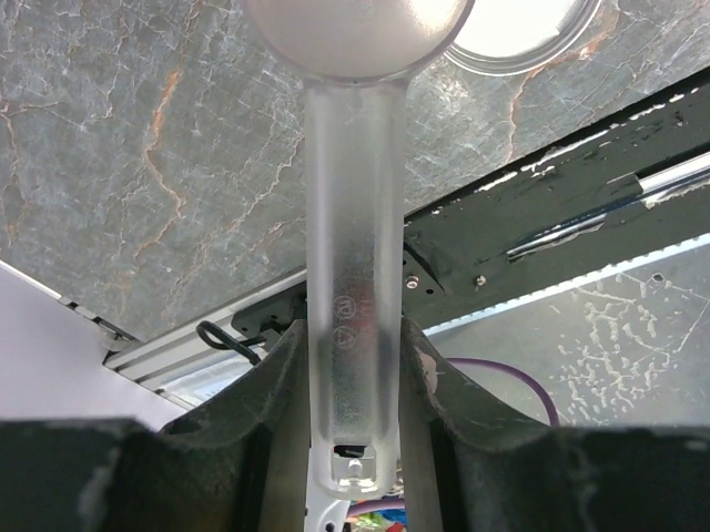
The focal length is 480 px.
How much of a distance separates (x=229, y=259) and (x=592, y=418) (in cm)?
43.0

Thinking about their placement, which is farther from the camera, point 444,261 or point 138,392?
point 138,392

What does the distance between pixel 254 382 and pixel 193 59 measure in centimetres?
24.3

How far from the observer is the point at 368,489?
12.9 cm

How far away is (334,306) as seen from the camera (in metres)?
0.12

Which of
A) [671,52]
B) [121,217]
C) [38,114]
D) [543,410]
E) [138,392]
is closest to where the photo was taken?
[671,52]

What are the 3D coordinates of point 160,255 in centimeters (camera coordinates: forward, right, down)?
(40.8, -16.5, -0.9)

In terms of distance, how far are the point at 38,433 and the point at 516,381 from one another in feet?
1.56

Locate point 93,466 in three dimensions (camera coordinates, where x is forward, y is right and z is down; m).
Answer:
(0.033, -0.018, 0.014)

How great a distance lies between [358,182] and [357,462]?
0.245ft

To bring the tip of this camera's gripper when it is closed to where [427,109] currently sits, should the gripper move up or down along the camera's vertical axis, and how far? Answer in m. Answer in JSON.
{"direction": "up", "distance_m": 0.112}

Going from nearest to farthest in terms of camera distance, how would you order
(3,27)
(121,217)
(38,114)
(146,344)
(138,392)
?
(3,27) < (38,114) < (121,217) < (146,344) < (138,392)

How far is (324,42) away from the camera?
104 millimetres

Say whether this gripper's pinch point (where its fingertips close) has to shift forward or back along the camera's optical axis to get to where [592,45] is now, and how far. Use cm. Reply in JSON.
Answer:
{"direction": "forward", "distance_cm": 9.7}

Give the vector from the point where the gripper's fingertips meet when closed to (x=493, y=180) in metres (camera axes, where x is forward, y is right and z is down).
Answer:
(0.169, 0.092, -0.076)

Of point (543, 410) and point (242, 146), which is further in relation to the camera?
point (543, 410)

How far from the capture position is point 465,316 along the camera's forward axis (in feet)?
1.37

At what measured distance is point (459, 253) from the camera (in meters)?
0.36

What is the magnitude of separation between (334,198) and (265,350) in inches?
15.51

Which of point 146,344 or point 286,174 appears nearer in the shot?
point 286,174

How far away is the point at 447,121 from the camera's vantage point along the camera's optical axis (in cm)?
28.7

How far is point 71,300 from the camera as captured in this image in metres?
0.48

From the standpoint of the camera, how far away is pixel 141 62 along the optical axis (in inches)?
11.05

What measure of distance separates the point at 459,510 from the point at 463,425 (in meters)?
0.02

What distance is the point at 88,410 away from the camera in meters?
0.54

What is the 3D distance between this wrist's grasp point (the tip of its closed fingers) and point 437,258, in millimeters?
232

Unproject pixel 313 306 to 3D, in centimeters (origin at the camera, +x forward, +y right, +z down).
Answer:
(12.5, -1.1, 1.1)
